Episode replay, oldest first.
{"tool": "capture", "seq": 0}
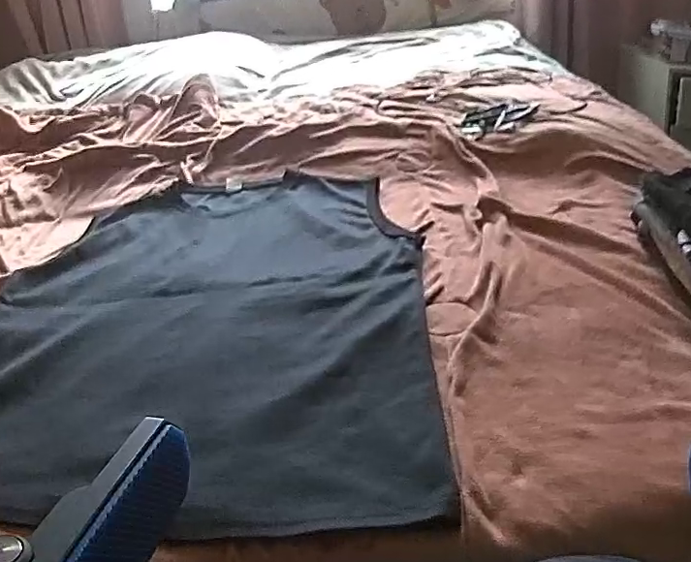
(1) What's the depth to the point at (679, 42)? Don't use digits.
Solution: one hundred thirty-nine centimetres
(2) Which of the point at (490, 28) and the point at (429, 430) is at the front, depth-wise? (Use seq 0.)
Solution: the point at (429, 430)
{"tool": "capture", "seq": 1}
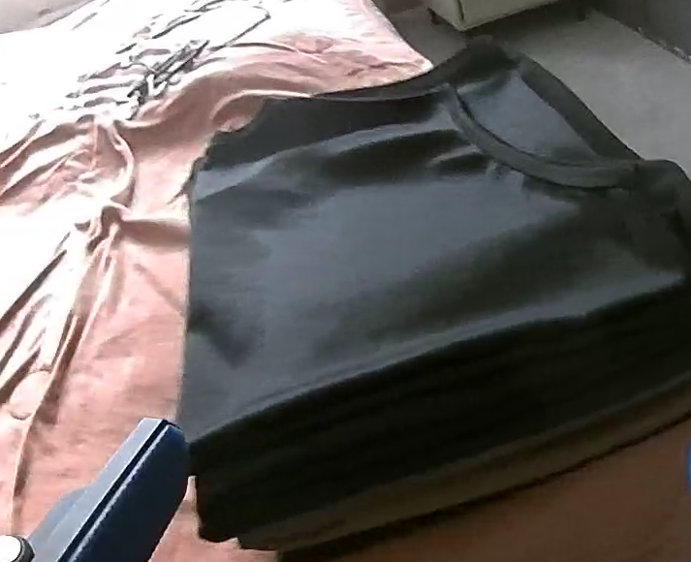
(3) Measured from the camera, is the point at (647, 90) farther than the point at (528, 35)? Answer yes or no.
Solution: no
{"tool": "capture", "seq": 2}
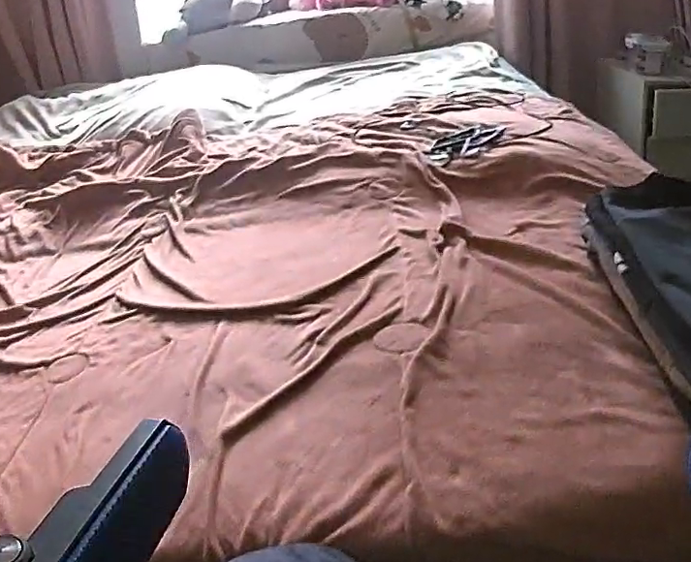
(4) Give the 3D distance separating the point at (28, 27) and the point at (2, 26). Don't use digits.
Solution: nine centimetres
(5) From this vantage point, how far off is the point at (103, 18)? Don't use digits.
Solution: one hundred sixty-four centimetres
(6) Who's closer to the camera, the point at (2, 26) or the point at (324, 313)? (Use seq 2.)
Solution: the point at (324, 313)
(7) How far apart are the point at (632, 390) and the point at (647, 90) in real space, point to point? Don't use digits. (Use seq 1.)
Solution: one hundred thirty-eight centimetres
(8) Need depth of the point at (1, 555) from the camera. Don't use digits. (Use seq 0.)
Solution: eight centimetres
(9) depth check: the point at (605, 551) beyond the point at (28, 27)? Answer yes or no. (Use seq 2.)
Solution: no
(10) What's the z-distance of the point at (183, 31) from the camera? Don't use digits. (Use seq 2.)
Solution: one hundred sixty-nine centimetres
